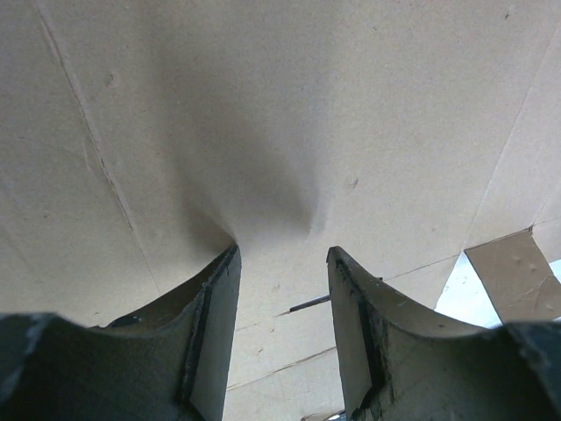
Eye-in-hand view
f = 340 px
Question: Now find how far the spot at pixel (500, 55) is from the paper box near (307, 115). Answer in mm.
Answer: 83mm

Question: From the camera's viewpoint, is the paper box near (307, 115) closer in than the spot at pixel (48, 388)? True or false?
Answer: false

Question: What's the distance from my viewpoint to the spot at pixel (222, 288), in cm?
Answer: 11.0cm

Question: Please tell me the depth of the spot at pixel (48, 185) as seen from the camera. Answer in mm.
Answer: 106mm

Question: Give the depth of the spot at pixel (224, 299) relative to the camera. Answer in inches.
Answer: 4.5in

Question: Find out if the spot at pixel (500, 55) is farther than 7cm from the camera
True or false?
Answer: true

